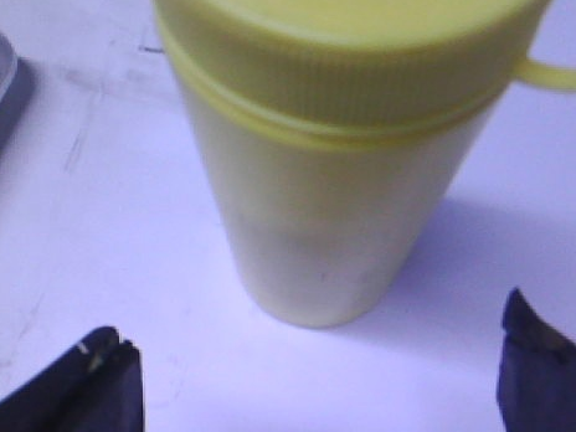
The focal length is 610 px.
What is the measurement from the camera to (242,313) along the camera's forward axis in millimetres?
226

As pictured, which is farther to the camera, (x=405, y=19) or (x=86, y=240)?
(x=86, y=240)

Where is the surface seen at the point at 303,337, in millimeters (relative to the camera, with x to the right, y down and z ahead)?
(6, 44, 223)

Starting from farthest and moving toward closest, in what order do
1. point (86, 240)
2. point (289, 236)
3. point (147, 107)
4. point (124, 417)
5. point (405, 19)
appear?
point (147, 107), point (86, 240), point (289, 236), point (124, 417), point (405, 19)

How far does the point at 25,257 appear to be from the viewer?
233 millimetres

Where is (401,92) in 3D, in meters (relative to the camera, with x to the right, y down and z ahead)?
(0.015, -0.016, 0.081)

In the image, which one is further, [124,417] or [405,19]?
[124,417]

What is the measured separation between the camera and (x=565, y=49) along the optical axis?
27.1 cm

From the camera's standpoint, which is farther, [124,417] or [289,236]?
[289,236]

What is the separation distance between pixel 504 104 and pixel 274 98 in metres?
0.20

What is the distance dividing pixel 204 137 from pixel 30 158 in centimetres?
15.9

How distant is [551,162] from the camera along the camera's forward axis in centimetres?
25.0

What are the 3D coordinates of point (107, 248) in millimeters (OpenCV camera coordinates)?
(-68, 12, 234)

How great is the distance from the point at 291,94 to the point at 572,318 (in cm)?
18.5

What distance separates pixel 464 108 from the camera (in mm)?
91

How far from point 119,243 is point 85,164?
3.8cm

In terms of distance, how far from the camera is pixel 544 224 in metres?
0.24

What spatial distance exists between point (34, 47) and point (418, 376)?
0.21m

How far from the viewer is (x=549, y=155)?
25.1 cm

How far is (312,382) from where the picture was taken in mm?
217

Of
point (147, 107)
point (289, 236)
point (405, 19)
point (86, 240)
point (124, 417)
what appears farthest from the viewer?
point (147, 107)

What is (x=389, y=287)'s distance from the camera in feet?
0.75

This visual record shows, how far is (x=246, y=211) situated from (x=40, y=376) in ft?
0.18
